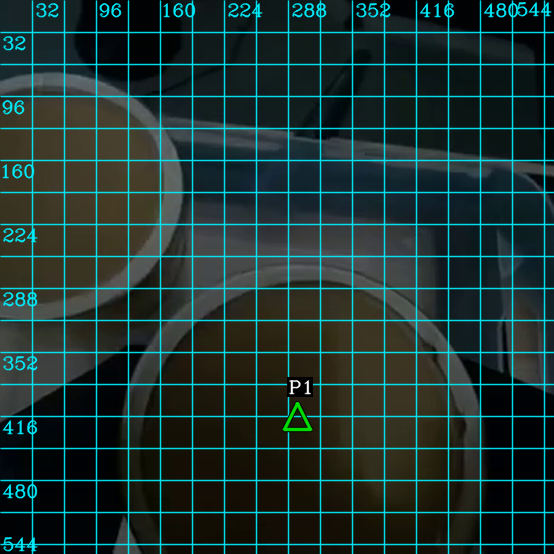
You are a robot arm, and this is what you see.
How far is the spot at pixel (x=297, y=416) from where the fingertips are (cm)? About 2.8 centimetres
